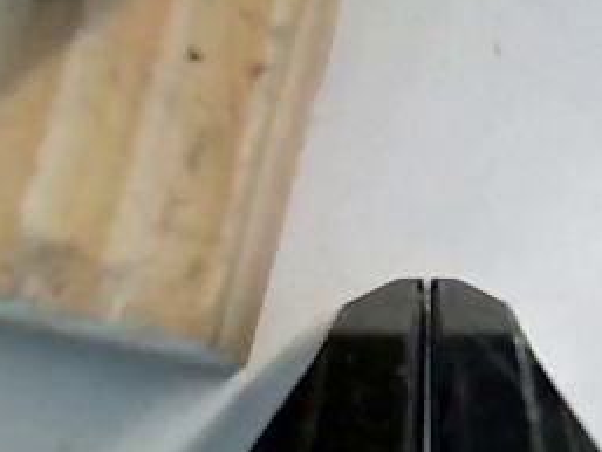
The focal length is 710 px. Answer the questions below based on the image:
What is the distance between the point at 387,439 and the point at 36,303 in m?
0.048

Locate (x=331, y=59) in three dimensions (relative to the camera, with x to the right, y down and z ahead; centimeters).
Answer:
(0.5, -2.4, 10.5)

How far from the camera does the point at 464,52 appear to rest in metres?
0.108

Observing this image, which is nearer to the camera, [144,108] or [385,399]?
[385,399]

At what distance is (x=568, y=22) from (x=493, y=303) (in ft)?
0.186

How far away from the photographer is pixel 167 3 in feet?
0.299

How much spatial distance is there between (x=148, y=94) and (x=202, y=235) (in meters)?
0.018

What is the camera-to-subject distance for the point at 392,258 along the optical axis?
3.88 inches

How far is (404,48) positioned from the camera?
0.351 feet

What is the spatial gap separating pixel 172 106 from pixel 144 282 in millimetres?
22

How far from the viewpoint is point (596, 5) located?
11.3 centimetres

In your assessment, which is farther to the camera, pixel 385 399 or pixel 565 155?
pixel 565 155

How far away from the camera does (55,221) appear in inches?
3.51

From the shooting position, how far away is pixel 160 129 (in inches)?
3.51

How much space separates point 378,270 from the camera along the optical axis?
0.098m

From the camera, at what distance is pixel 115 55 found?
0.090m

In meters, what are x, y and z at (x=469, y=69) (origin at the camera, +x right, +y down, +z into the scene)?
(0.026, -0.024, 0.108)

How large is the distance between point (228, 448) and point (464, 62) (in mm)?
66

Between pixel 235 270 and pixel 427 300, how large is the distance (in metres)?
0.024

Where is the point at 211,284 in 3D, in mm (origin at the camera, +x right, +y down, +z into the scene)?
(-10, 7, 88)
